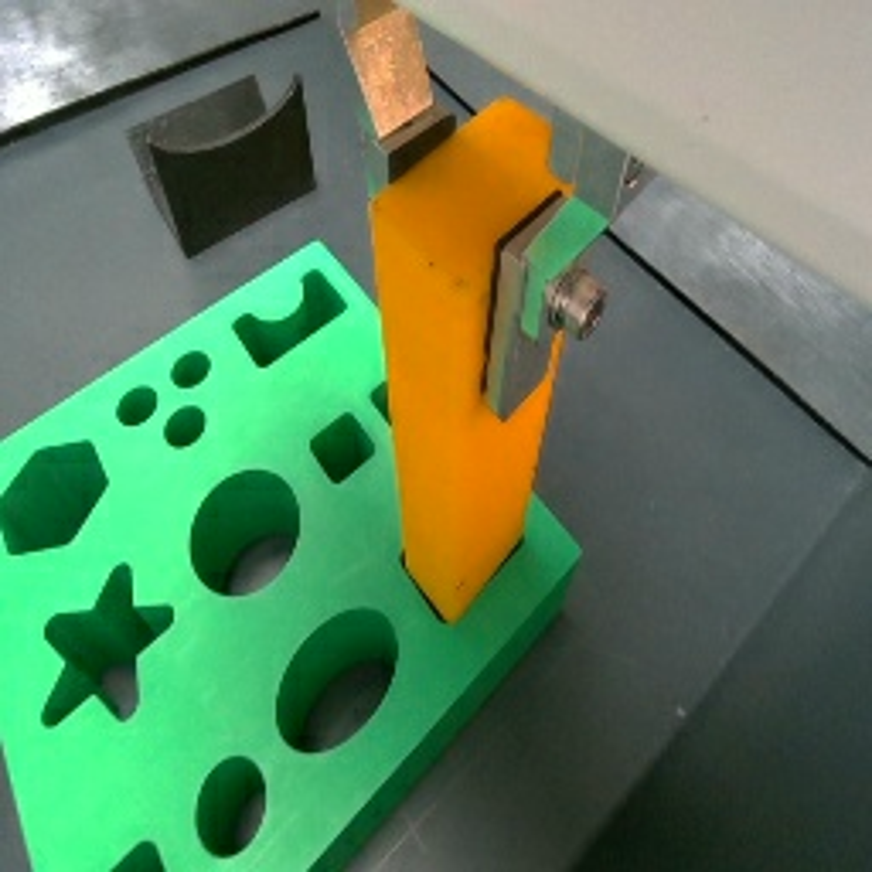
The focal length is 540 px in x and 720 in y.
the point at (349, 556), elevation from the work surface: 49 millimeters.
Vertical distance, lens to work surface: 274 millimeters.
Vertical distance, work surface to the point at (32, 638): 50 millimeters.
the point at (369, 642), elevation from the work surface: 17 millimeters.
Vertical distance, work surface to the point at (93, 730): 49 millimeters.
